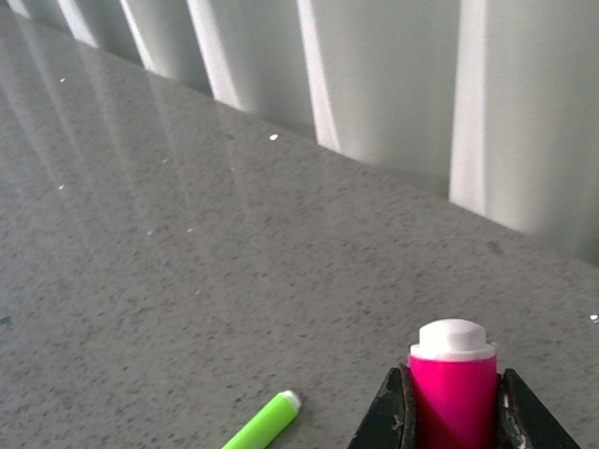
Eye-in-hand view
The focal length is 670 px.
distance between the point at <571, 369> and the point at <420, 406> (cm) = 29
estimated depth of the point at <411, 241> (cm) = 45
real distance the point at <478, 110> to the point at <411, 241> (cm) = 13
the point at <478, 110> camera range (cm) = 39
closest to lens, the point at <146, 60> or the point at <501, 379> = point at <501, 379>
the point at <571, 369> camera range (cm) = 34
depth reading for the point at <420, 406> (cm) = 9
